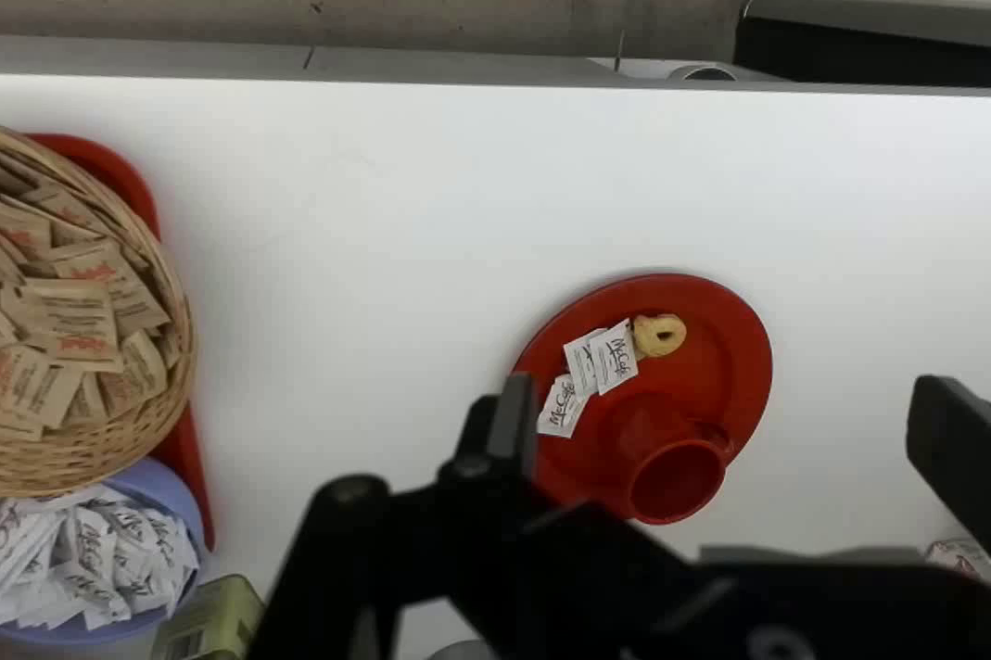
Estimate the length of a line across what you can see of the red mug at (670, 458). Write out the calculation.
Real size: about 11.2 cm
Edge pixels: (652, 393), (687, 516)
Size in pixels = sqrt((687 - 652)^2 + (516 - 393)^2) = 128 px
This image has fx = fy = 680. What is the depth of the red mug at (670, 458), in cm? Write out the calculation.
Depth = focal length * real size / size in pixels = 680 * 11.2 / 128 = 59.5 cm
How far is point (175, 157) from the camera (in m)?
0.427
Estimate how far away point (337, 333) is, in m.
0.509
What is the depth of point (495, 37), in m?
1.227
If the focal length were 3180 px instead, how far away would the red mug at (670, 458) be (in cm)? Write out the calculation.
Depth = focal length * real size / size in pixels = 3180 * 11.2 / 128 = 278.2 cm
